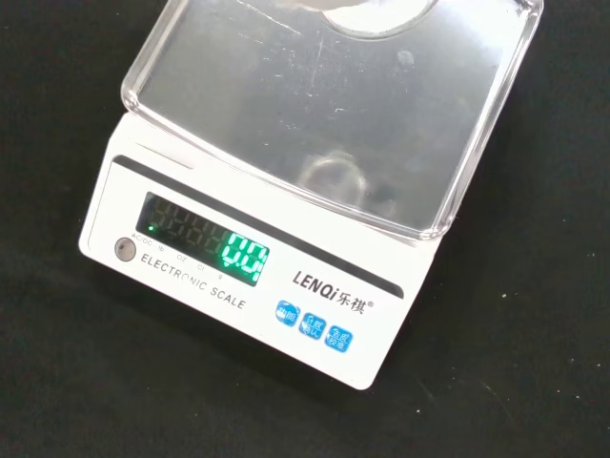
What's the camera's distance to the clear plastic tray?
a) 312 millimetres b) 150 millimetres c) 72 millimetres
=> a
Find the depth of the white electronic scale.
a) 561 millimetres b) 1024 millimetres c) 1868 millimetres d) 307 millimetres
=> d
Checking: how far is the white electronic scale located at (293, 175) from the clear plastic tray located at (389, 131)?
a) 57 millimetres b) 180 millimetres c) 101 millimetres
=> a
